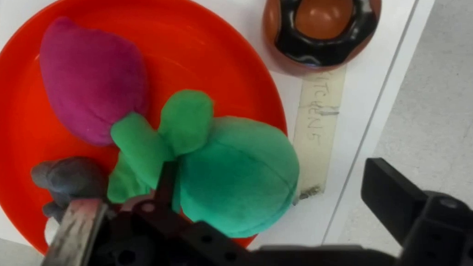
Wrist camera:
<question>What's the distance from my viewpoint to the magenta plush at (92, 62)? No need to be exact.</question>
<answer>About 0.17 m.</answer>
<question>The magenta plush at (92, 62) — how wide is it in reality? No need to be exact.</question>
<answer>About 0.06 m.</answer>
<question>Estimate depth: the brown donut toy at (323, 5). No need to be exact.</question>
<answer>About 0.17 m.</answer>
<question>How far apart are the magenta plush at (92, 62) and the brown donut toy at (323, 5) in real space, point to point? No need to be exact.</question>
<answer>About 0.12 m.</answer>
